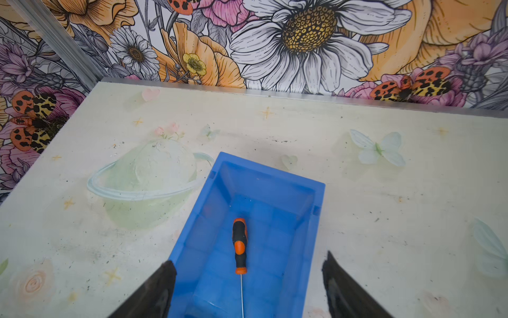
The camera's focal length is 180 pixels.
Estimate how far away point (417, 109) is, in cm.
40.2
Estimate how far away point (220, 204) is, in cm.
29.1
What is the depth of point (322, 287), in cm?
27.1
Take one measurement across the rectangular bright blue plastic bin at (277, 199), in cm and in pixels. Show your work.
Physical size ≈ 15.8 cm
Edge pixels: (181, 232), (312, 255)
Size in the image = sqrt((312 - 181)^2 + (255 - 232)^2) = 133 px
